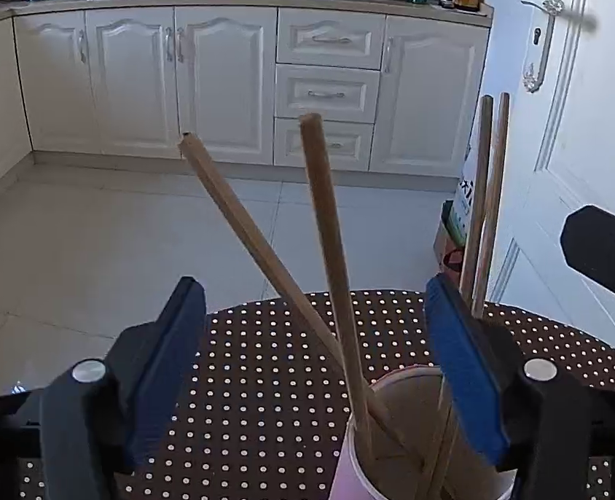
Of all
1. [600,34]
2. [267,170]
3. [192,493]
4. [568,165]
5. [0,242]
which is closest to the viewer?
[192,493]

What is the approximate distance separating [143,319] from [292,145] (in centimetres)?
88.4

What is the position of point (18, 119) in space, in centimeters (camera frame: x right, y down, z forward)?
(-125.5, -50.4, 159.2)

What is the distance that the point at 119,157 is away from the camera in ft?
5.812

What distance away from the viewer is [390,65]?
1.478 metres

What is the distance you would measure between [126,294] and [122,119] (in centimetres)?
79.0

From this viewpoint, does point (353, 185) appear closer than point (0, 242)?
No

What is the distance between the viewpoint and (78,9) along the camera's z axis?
4.489 ft

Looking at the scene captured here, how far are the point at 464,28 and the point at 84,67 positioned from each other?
1457 mm

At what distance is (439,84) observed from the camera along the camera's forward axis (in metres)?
1.510

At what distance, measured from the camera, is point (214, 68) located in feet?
4.966

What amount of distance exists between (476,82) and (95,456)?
67.05 inches

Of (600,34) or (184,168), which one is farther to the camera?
(184,168)

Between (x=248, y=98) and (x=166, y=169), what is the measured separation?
0.483 m

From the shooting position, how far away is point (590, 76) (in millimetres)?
501

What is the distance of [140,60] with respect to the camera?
1.497m

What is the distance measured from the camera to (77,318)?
3.823 ft

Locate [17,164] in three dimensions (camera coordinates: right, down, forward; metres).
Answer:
(-1.272, -0.319, 1.652)

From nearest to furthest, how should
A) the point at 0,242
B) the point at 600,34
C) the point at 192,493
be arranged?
the point at 192,493 → the point at 600,34 → the point at 0,242

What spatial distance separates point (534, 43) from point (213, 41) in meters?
1.186

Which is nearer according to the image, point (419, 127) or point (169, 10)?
point (169, 10)

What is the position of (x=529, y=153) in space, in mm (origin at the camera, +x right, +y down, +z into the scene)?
(370, -149, 673)

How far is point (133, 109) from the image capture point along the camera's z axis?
5.347ft
